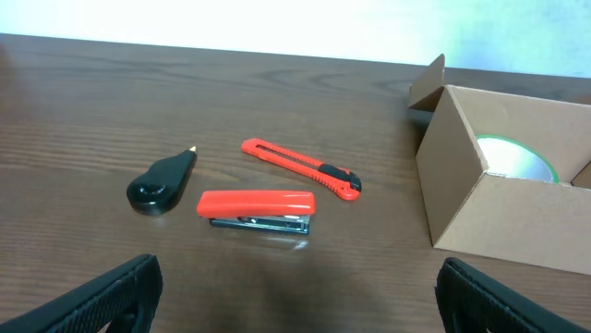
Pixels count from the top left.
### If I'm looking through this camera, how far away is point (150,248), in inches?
10.1 inches

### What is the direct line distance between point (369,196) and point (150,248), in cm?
21.6 centimetres

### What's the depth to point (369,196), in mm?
320 millimetres

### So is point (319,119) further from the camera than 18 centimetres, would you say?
yes

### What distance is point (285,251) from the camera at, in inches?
10.4 inches

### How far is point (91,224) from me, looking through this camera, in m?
0.270 metres

